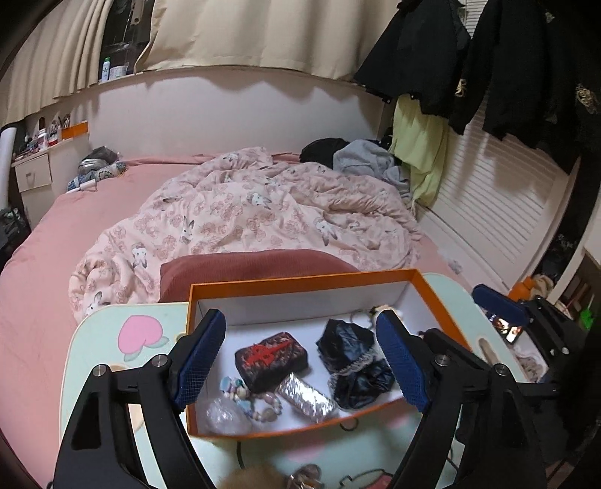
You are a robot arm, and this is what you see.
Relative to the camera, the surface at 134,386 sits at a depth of 5.3 cm.
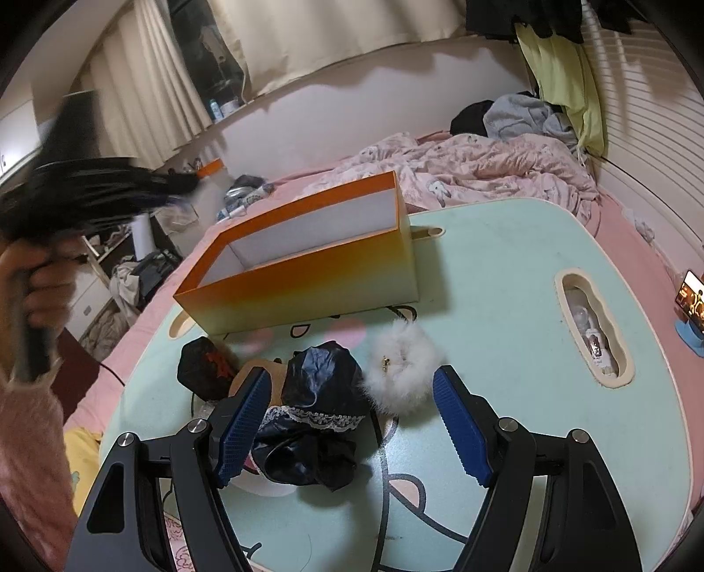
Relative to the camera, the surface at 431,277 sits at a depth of 23.8 cm.
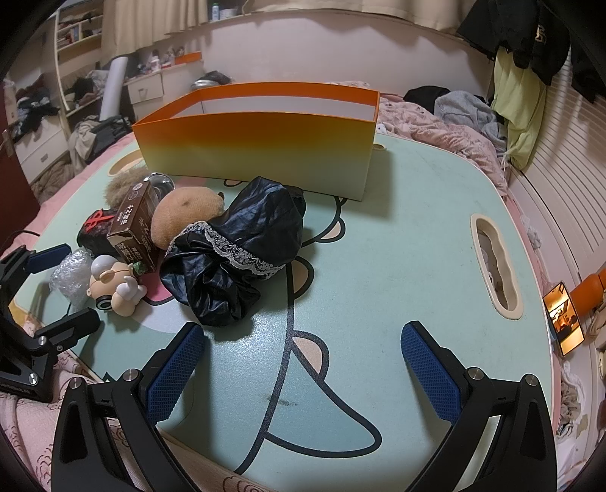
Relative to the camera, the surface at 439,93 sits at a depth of 83.5 cm.
